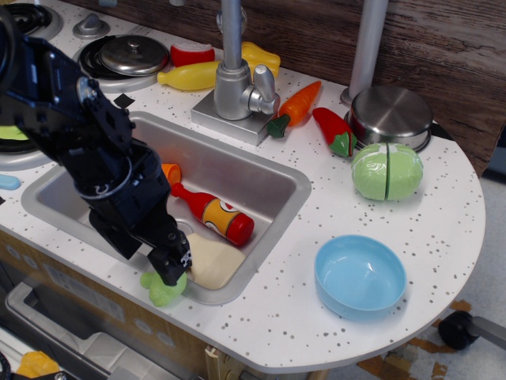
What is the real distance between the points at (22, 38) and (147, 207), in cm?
15.0
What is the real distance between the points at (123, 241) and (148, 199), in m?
0.07
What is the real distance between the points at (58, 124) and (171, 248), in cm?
11.4
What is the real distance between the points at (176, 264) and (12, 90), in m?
0.18
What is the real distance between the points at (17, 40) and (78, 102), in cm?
6.5
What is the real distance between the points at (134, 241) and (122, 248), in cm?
1.2
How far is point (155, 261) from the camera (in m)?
0.35
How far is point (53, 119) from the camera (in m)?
0.25
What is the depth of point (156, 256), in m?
0.34
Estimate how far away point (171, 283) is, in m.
0.37
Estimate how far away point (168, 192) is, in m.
0.36
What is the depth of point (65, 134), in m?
0.29
